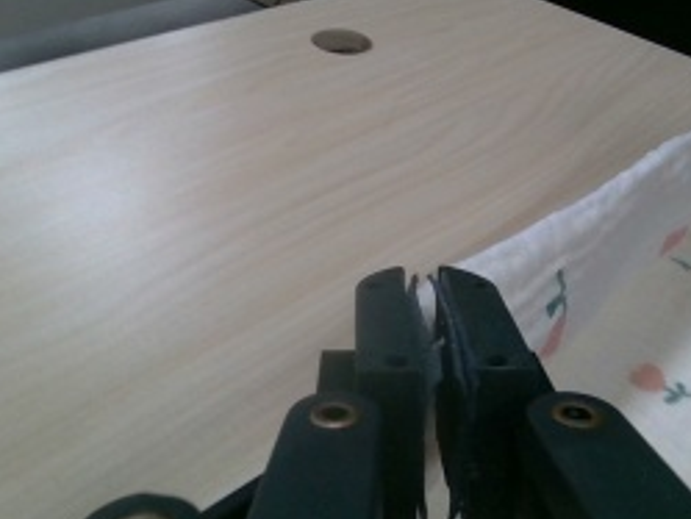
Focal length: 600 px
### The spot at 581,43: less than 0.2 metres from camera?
No.

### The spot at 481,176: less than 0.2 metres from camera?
No.

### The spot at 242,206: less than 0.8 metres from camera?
Yes.

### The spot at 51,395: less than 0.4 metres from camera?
Yes.

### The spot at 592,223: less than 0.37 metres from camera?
Yes.

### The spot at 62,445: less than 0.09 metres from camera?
No.

